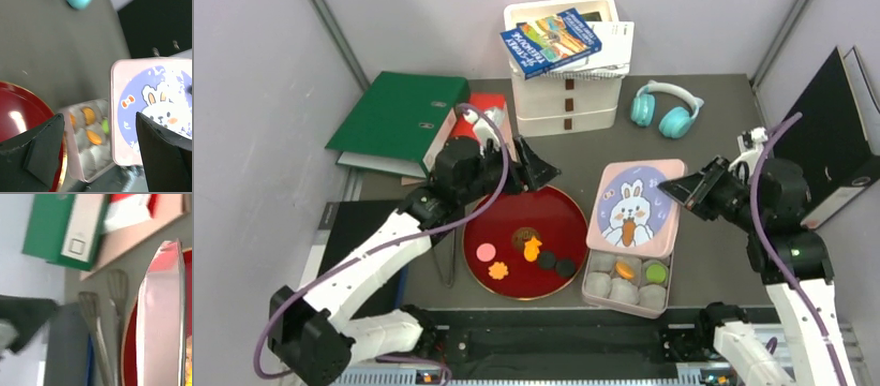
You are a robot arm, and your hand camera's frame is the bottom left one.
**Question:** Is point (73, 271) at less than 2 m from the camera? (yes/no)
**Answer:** Yes

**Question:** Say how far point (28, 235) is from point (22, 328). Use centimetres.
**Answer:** 56.6 cm

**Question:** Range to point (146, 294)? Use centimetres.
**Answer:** 10.2 cm

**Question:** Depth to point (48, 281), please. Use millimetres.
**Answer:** 986 mm

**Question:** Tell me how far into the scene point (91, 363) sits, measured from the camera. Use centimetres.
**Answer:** 74.9 cm

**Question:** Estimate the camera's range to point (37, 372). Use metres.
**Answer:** 0.939 m

